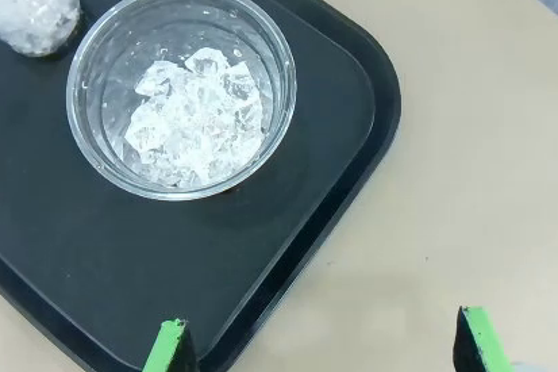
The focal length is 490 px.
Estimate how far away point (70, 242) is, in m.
0.283
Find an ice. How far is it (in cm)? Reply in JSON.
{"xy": [193, 133], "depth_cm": 29.2}
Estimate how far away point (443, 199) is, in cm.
28.0
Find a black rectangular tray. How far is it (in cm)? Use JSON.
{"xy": [100, 261], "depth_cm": 28.0}
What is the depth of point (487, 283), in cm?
27.0
